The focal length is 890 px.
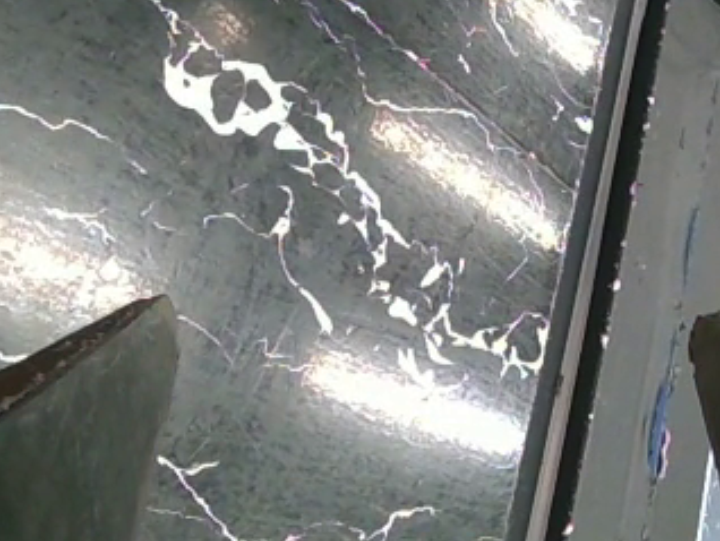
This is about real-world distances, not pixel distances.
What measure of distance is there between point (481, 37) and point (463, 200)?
0.067 metres

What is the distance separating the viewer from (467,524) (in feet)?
1.116

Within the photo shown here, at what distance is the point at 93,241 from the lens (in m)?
0.236

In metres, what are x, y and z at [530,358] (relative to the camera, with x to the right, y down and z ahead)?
(0.072, 0.037, 0.368)

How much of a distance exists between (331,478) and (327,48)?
0.459 feet

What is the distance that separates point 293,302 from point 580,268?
0.169 metres

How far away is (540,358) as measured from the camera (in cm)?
37.2

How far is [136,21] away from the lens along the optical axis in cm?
24.2

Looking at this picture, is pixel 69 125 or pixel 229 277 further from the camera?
pixel 229 277

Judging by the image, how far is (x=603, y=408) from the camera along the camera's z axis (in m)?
0.404

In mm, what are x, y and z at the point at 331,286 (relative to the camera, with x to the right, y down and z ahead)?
(-9, 5, 292)

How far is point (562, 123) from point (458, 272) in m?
0.097

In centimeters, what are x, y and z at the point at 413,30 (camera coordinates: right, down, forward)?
(1.9, -8.7, 31.7)

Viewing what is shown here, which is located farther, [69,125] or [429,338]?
[429,338]

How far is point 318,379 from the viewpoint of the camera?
28.8cm

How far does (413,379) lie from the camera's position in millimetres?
319

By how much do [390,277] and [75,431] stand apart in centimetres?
20.3

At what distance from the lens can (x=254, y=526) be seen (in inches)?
10.70

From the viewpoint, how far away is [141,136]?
0.244m

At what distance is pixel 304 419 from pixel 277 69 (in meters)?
0.110

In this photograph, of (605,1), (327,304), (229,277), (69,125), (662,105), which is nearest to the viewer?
(69,125)

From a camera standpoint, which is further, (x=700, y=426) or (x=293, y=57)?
(x=700, y=426)

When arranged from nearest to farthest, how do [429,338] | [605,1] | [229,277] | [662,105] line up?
[229,277]
[429,338]
[605,1]
[662,105]
